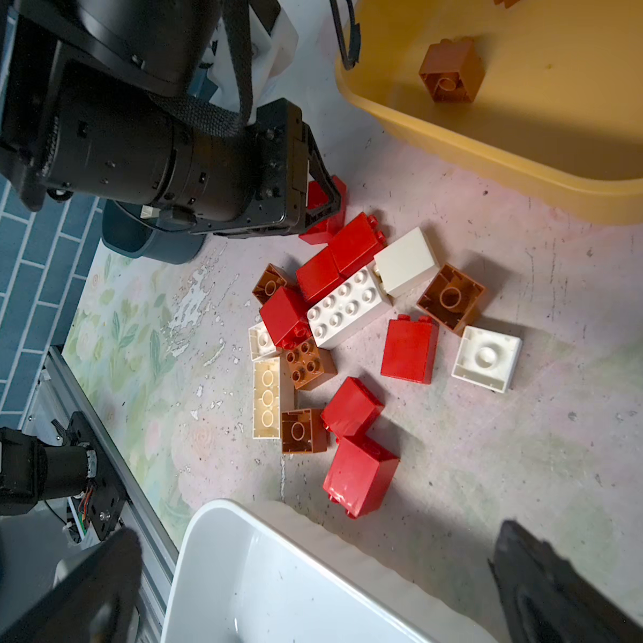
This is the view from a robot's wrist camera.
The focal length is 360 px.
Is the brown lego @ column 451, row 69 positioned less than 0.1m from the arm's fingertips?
no
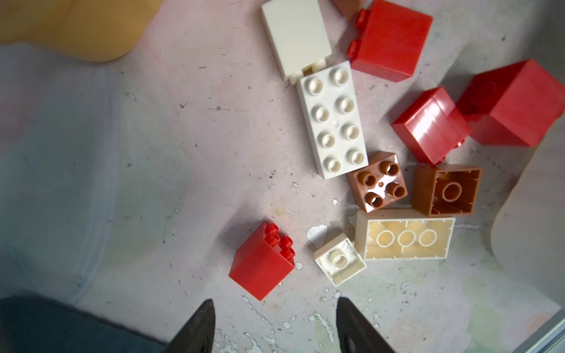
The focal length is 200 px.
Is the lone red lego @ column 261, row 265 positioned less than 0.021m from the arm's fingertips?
no
